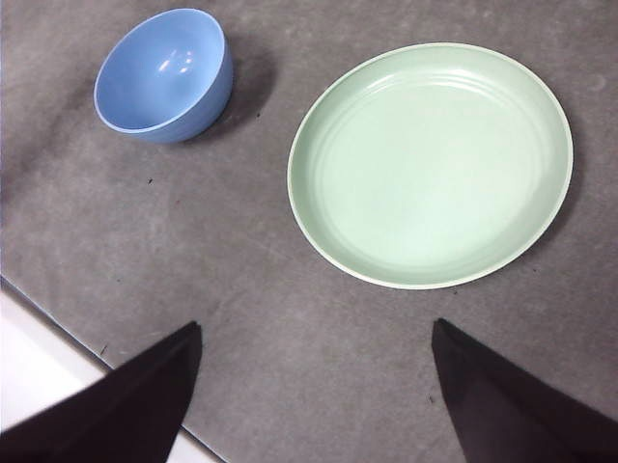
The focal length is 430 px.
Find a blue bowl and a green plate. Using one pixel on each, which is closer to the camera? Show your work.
Blue bowl: pixel (164, 81), depth ≈ 44.3 cm
Green plate: pixel (430, 166), depth ≈ 33.3 cm
Comparison: 33.3 < 44.3
Closer: green plate
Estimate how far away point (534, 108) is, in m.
0.312
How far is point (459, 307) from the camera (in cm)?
29.4
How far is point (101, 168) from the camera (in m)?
0.443
